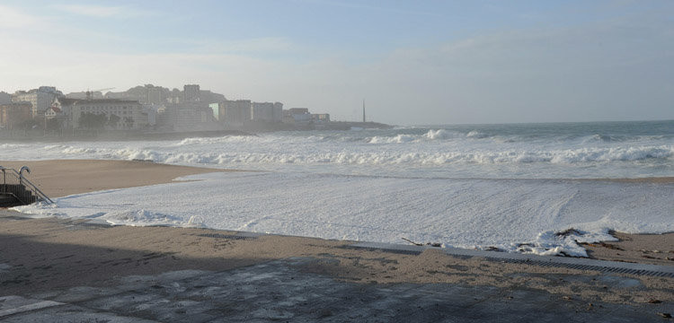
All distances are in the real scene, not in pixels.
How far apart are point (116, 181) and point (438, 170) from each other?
11809 millimetres

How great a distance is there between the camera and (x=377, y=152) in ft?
109

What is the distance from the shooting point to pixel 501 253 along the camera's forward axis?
693 cm

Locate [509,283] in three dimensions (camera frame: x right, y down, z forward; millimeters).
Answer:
(1707, 1210, 5570)

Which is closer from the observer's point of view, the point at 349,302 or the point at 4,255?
the point at 349,302

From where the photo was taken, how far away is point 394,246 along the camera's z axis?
752 centimetres

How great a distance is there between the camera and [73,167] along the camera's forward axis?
2638cm

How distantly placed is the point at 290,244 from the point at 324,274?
1.76 meters

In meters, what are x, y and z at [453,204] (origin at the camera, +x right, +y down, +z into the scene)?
(2.33, 0.86, 11.32)

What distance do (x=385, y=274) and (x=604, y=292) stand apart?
2.12 meters

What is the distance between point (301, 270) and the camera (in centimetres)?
630

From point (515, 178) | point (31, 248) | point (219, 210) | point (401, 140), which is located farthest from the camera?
point (401, 140)

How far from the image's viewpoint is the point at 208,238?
841 cm

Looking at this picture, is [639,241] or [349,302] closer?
[349,302]

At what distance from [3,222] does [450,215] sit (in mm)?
7974

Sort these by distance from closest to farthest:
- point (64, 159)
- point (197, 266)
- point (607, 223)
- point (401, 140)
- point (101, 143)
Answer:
1. point (197, 266)
2. point (607, 223)
3. point (64, 159)
4. point (401, 140)
5. point (101, 143)

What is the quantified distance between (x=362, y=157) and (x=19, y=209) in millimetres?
18684

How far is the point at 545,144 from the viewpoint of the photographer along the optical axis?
120 feet

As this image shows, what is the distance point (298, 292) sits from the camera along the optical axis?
5.36 metres

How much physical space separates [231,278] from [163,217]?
472 centimetres

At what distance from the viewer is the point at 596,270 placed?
6039 millimetres

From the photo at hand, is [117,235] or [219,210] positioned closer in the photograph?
[117,235]

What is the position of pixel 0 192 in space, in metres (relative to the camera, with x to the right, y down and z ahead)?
(-8.11, 0.75, 13.60)
